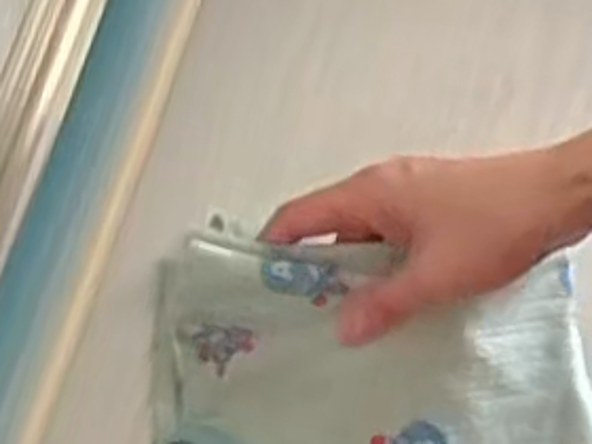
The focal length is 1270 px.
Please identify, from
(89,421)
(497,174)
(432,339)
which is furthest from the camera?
(89,421)

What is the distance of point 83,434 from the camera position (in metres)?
0.614

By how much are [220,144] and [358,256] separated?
142mm

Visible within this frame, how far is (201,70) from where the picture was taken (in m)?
0.657

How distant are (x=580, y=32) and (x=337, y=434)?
0.249m

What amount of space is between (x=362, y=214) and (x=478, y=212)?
0.049 m

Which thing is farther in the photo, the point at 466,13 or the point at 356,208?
the point at 466,13

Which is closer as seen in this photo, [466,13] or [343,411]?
[343,411]

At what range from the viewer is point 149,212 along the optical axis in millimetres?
625

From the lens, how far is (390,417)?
557 millimetres

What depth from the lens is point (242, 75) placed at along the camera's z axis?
0.659 m

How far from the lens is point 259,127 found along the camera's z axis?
65.7 centimetres

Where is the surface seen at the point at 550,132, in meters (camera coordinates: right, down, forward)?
(0.133, -0.047, 0.660)

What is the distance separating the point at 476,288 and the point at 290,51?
8.29 inches

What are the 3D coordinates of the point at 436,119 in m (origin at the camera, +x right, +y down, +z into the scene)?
(0.073, -0.053, 0.662)

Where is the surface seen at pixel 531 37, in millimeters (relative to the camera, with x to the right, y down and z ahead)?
(122, -96, 657)

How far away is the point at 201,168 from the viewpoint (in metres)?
0.634

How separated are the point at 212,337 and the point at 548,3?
0.843 ft

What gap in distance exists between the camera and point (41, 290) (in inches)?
32.16

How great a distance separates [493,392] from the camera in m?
0.552

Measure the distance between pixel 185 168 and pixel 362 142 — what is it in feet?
0.307

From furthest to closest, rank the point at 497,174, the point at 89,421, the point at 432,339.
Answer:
the point at 89,421 → the point at 432,339 → the point at 497,174

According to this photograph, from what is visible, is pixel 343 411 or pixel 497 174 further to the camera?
pixel 343 411
